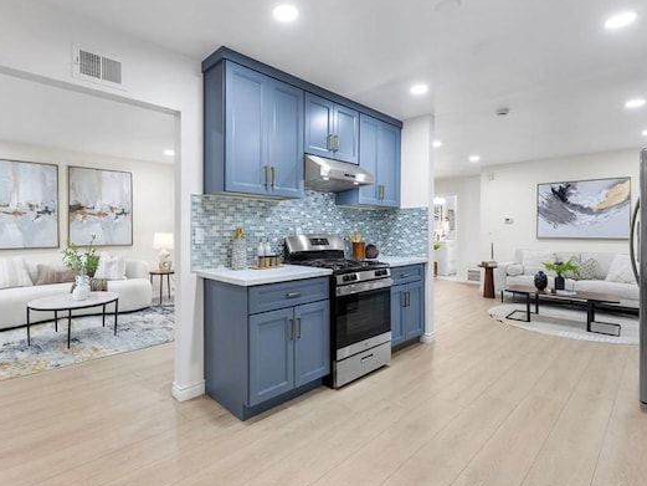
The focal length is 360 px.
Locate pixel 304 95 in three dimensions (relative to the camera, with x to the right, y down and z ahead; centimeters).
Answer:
(-17, -128, 309)

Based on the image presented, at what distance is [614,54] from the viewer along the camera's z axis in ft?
9.03

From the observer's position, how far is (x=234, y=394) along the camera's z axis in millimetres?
2355

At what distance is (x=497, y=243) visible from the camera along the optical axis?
286 inches

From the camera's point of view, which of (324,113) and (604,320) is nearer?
(324,113)

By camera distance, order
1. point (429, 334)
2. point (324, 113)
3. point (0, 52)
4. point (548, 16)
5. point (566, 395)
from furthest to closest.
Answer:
point (429, 334) > point (324, 113) > point (566, 395) > point (548, 16) > point (0, 52)

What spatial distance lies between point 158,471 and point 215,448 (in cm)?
31

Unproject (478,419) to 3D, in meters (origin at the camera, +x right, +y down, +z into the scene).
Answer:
(1.01, 1.15, 2.34)

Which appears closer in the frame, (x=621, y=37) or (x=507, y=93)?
(x=621, y=37)

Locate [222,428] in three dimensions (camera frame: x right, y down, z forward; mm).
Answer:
(-633, 1161, 2192)

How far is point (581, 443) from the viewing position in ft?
6.88

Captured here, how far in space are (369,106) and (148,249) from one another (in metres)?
4.93

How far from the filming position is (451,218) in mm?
9962

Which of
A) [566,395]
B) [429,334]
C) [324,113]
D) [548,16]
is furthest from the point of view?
[429,334]

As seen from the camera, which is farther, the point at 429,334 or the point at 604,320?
the point at 604,320

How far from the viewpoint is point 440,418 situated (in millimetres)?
2346

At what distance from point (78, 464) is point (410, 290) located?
2998mm

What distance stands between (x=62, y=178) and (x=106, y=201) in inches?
27.1

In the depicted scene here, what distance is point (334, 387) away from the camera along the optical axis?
2.77m

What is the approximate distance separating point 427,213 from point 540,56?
1.73 metres

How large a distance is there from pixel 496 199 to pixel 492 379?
17.0 feet

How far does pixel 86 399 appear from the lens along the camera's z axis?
8.33ft

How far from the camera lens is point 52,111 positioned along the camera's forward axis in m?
3.85
